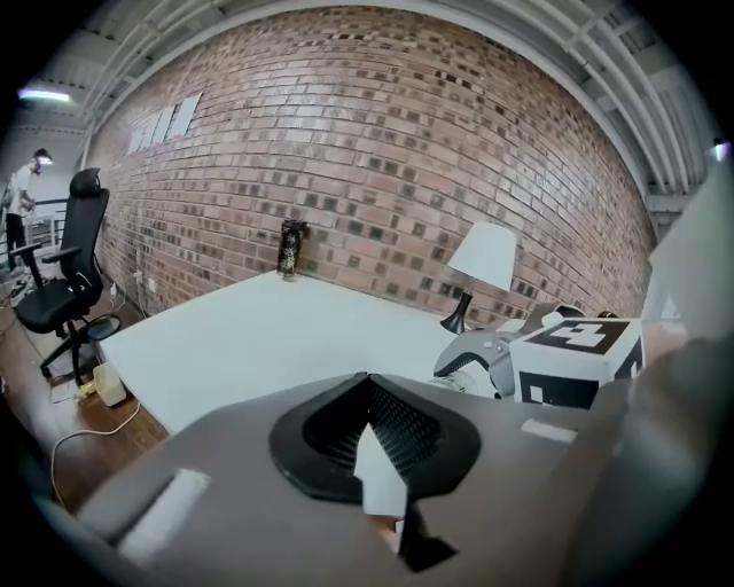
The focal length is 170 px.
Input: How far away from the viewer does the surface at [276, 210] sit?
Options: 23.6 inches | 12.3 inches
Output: 23.6 inches
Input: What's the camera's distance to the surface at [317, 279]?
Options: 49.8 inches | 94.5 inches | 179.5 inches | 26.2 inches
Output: 26.2 inches
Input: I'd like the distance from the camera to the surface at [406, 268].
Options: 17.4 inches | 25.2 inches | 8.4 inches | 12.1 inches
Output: 25.2 inches
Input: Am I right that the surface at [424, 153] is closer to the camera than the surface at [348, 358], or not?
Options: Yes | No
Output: No
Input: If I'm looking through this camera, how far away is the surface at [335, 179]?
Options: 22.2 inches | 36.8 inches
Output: 22.2 inches
